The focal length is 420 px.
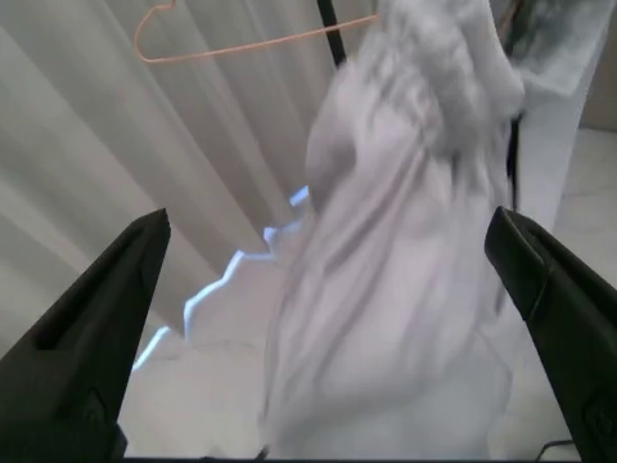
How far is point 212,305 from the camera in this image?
4.877 feet

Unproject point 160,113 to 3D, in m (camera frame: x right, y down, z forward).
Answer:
(-0.403, -0.320, 1.119)

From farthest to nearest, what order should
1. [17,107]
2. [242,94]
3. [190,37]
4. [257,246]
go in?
[257,246], [242,94], [190,37], [17,107]

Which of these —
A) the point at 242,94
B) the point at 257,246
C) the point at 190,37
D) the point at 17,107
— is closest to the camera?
the point at 17,107

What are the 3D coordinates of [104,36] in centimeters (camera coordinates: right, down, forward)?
(-47.7, -45.7, 95.5)

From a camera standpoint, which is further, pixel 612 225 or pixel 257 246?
pixel 257 246

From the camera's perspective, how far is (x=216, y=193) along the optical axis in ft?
4.443

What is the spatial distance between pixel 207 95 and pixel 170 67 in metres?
0.134

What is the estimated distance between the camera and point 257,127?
1.367 m

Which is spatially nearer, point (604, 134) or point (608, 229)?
point (608, 229)

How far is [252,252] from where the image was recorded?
5.119 ft

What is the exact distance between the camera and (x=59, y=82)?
934mm

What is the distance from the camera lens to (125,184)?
1.136 meters

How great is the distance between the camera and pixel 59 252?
3.568 ft

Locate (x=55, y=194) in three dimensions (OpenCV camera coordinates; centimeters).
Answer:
(-63.5, -9.2, 102.3)

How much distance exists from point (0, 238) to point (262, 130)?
0.805 m

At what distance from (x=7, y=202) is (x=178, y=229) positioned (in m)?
0.467

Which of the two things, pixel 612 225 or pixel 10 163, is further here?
pixel 612 225

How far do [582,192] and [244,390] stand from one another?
1.205m

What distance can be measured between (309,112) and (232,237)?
52.6cm

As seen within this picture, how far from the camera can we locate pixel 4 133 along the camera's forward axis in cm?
90.1

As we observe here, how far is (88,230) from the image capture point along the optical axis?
1.116 metres

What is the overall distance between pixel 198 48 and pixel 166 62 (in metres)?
0.102
